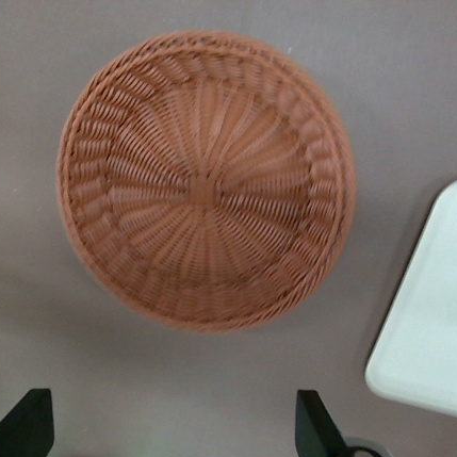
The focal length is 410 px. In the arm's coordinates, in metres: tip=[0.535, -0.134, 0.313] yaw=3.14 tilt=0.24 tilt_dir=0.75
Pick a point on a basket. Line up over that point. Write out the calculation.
Basket: pixel (207, 175)
Where the gripper would land: (244, 220)
Error right in the image ≈ -0.039 m
Error up in the image ≈ 0.048 m
Image right, in the arm's axes = (cos(yaw), sin(yaw)) = (cos(3.14), sin(3.14)) = (-1.000, 0.002)
Image up, in the arm's axes = (-sin(yaw), cos(yaw)) = (-0.002, -1.000)
Move = error right · image right + error up · image up = -0.039 · (-1.000, 0.002) + 0.048 · (-0.002, -1.000) = (0.039, -0.048) m
Target = tip + move = (0.535, -0.134) + (0.039, -0.048) = (0.574, -0.182) m
Distance to move = √(0.039² + (-0.048)²) = 0.062 m
Already lined up (within 0.02 m)? 0.062 ≥ 0.02, so no
